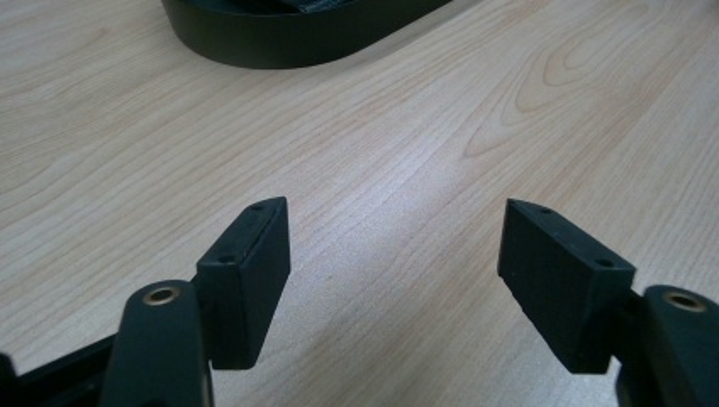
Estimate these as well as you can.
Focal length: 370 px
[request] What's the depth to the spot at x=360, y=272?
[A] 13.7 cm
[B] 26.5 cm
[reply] A
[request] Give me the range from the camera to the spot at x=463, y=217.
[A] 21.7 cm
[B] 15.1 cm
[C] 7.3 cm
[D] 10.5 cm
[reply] B
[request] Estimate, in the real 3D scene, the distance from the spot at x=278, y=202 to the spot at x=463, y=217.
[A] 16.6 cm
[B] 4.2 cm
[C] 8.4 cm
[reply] C
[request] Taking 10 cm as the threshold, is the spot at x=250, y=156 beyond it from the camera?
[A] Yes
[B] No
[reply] A
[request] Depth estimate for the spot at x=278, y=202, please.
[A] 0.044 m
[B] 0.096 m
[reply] B
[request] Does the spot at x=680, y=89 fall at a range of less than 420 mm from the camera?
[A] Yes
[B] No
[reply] A
